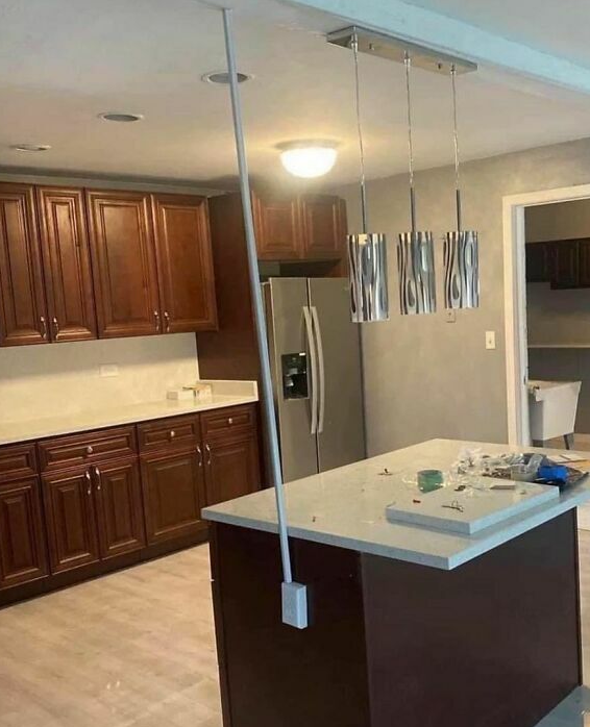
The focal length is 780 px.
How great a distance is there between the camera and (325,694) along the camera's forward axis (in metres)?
2.11

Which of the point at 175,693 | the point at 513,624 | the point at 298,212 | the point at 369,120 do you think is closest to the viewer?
the point at 513,624

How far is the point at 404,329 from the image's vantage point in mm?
5345

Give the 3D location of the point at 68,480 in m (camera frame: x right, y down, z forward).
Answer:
(-1.20, 0.62, 4.14)

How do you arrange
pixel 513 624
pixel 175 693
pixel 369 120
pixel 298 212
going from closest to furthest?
1. pixel 513 624
2. pixel 175 693
3. pixel 369 120
4. pixel 298 212

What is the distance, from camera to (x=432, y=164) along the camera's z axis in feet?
16.3

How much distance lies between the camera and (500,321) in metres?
4.87

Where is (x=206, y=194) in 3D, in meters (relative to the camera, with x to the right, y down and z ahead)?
(-0.62, -1.19, 5.55)

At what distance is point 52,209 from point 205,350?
1.49 metres

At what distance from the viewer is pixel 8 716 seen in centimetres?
288

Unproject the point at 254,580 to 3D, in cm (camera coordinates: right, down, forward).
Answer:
(-12, 63, 226)

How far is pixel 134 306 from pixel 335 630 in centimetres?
306

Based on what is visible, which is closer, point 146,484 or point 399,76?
point 399,76

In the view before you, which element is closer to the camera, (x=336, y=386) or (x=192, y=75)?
(x=192, y=75)

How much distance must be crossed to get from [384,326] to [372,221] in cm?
75

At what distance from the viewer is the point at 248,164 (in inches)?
184

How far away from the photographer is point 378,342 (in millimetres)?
5486

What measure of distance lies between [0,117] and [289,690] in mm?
2530

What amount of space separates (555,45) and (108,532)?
3.24m

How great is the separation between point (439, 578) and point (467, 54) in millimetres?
1667

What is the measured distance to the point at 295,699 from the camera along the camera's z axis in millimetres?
2180

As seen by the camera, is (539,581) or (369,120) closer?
(539,581)

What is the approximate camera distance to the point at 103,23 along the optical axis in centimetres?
228
